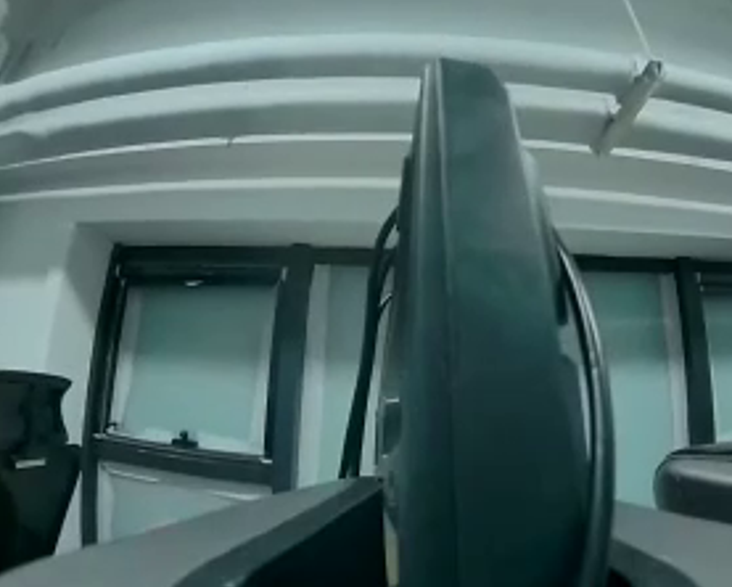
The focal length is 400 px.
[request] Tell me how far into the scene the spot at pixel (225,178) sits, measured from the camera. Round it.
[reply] approx. 58 inches
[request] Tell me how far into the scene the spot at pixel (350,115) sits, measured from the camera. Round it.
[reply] approx. 43 inches
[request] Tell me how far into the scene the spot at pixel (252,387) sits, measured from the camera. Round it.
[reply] approx. 63 inches
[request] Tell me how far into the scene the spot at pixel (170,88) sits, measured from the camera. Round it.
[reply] approx. 40 inches
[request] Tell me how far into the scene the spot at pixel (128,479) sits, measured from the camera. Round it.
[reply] approx. 61 inches
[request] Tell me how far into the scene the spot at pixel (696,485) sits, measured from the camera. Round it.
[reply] approx. 3 inches
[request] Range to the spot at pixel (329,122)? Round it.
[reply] approx. 45 inches
